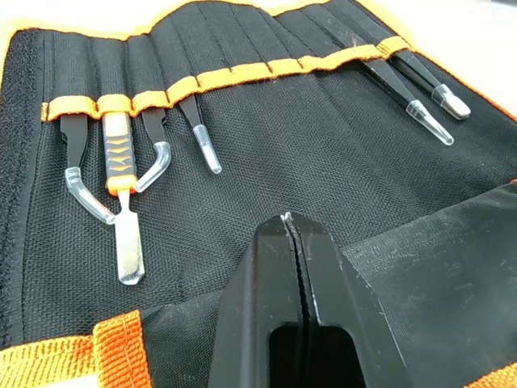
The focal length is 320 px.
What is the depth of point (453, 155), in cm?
12.2
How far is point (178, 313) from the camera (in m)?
0.083
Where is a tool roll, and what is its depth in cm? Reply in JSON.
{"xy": [309, 137], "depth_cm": 12.4}
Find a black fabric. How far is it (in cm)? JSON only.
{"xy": [440, 271], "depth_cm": 9.3}
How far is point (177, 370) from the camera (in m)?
0.075
